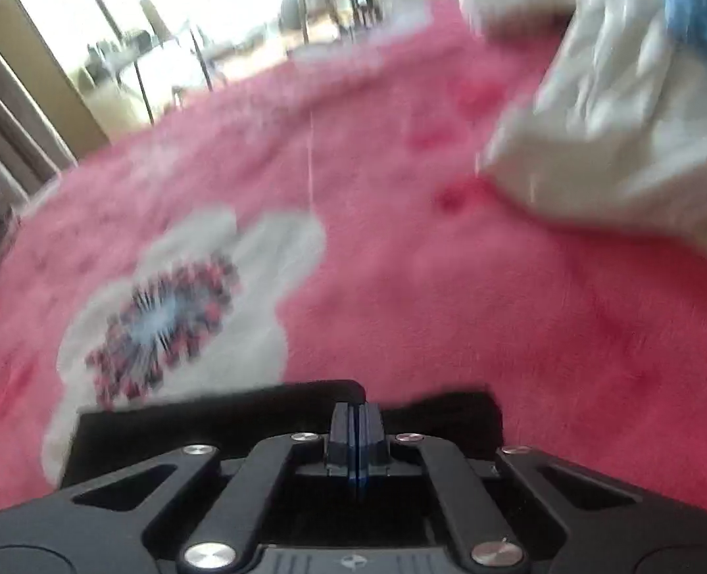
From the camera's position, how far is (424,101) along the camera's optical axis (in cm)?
39.8

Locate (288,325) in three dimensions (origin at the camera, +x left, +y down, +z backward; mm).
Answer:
(36, 21, -273)

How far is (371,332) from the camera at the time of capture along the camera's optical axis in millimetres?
247

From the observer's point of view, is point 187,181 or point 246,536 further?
point 187,181

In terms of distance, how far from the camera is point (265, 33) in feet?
7.860

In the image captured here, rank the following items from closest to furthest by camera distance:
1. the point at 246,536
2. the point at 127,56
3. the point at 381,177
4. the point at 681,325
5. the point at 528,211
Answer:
1. the point at 246,536
2. the point at 681,325
3. the point at 528,211
4. the point at 381,177
5. the point at 127,56

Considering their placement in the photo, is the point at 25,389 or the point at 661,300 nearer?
the point at 661,300

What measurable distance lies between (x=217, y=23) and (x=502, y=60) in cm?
203.3

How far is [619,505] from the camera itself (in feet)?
0.215

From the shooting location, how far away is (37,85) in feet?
4.652

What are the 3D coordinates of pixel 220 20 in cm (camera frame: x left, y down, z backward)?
(62.3, -125.2, -202.4)

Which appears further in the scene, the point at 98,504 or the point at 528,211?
the point at 528,211

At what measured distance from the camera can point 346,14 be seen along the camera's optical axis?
1.816 m

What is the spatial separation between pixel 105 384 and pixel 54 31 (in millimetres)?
1915

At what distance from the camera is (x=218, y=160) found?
463mm

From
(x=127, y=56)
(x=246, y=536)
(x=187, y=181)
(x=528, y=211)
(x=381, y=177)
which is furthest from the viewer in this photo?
(x=127, y=56)

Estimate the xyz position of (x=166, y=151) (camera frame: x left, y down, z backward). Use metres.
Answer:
(0.222, -0.162, -0.545)

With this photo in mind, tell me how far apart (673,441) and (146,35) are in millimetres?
2072

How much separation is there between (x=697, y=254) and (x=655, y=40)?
0.148 m

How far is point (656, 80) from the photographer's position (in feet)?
0.779

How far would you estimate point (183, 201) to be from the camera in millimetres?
437

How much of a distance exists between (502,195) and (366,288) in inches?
3.94

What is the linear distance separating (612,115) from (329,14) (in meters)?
1.956
